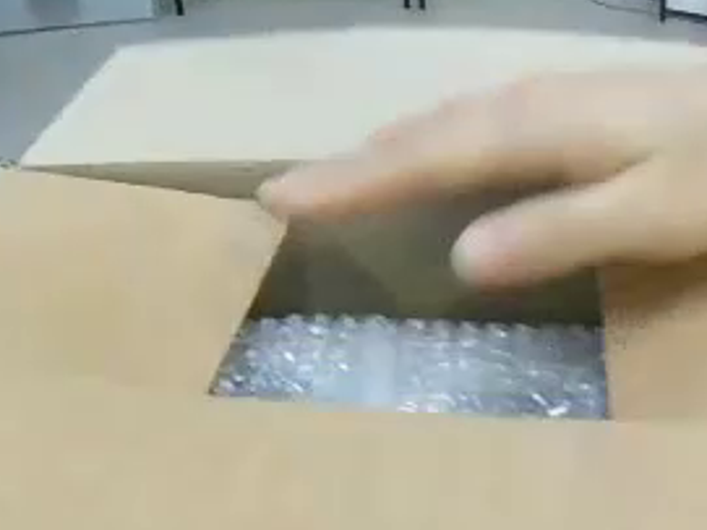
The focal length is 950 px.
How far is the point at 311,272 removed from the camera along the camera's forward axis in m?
0.348

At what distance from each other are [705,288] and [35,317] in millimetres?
210

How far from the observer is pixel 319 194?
0.980 ft

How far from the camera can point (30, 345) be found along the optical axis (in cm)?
26.6

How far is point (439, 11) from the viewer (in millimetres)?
3618

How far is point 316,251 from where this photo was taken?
0.343 metres

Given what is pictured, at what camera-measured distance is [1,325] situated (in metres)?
0.274

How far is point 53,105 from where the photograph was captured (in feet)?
10.123

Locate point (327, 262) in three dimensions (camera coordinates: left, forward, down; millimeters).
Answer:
(9, 346, -1)

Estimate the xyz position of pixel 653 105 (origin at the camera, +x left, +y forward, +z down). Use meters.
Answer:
(-0.089, 0.268, -0.049)

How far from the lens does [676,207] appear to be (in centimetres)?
25.9

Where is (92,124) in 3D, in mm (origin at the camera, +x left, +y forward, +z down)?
(107, 380, -61)

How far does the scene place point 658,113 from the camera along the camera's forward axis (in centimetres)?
26.7

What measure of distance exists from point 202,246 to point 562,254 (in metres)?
0.118
